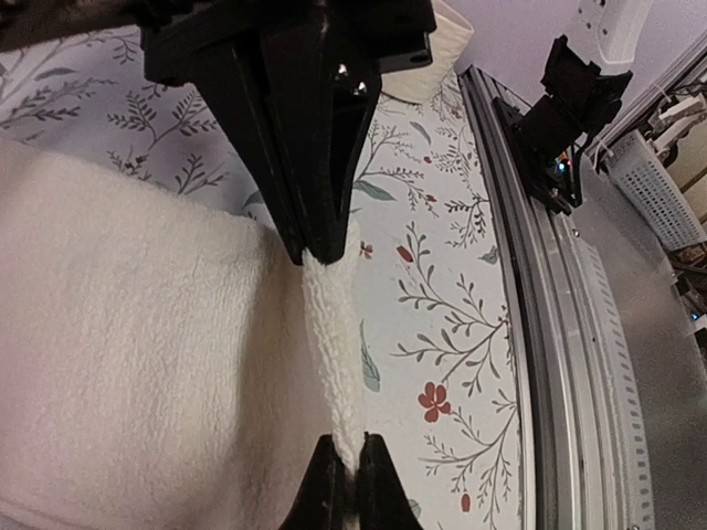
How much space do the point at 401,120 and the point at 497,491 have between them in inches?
10.37

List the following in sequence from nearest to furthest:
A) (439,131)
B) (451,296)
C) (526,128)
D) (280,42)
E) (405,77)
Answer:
(280,42)
(451,296)
(405,77)
(439,131)
(526,128)

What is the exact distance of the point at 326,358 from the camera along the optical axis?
10.3cm

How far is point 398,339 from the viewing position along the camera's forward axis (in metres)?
0.167

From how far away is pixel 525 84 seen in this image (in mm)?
552

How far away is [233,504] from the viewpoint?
0.094m

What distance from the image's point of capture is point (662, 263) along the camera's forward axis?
21.17 inches

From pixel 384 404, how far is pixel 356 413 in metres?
0.059

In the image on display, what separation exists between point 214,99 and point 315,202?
4.6 cm

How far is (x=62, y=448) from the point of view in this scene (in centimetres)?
7.7

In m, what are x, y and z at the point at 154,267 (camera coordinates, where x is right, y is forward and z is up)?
(-0.068, 0.119, -0.003)

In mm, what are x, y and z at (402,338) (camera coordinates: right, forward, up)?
(24, 168, -36)

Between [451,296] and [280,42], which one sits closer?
[280,42]

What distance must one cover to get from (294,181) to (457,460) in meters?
0.134

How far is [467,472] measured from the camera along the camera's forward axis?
0.144m

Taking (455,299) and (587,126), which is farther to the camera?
(587,126)

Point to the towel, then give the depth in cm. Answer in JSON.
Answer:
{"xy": [133, 364], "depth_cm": 10.0}

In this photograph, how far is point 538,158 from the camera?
366 mm
